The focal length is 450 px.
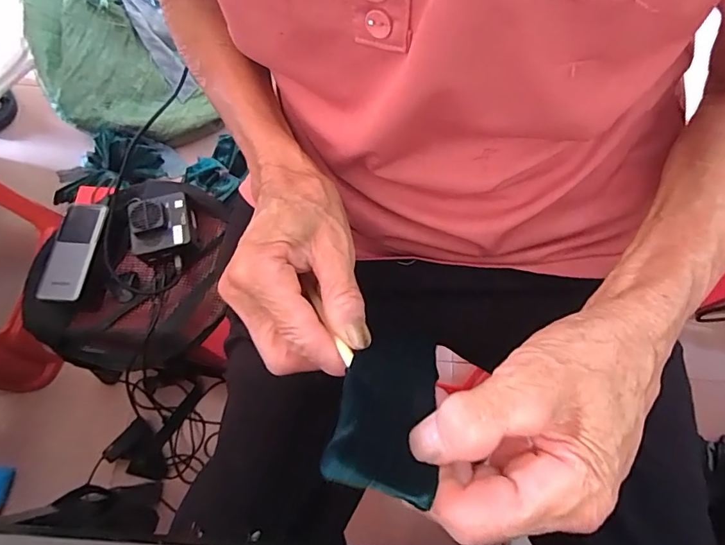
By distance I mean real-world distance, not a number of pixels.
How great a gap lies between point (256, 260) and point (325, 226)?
0.041 meters

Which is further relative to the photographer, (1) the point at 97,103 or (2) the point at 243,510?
(1) the point at 97,103

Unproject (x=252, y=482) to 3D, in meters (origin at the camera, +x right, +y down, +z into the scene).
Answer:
(-0.079, 0.152, 0.349)

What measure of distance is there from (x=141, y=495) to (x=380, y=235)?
0.755m

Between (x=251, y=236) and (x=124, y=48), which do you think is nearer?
(x=251, y=236)

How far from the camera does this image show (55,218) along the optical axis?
0.895 metres

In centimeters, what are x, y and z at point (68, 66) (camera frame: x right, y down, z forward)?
(-61.1, -43.1, 93.4)

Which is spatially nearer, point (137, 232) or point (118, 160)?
point (137, 232)

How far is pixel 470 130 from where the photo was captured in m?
0.231

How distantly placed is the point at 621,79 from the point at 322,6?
141mm

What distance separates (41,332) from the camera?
0.598m

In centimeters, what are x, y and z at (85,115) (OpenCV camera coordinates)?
(-59.4, -34.0, 97.3)

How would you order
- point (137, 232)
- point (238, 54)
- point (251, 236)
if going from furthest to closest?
point (137, 232), point (238, 54), point (251, 236)

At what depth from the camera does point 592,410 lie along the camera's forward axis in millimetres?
166

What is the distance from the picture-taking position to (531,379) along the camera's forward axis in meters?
0.168

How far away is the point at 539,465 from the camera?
0.169m

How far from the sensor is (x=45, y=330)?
0.600 meters

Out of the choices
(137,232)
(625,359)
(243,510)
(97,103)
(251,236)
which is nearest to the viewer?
(625,359)

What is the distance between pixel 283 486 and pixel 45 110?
4.270 ft

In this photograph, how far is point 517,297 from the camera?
1.247 feet

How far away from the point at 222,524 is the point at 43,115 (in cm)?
127.9

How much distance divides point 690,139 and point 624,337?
0.542 ft

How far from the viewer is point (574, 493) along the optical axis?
16.0 cm
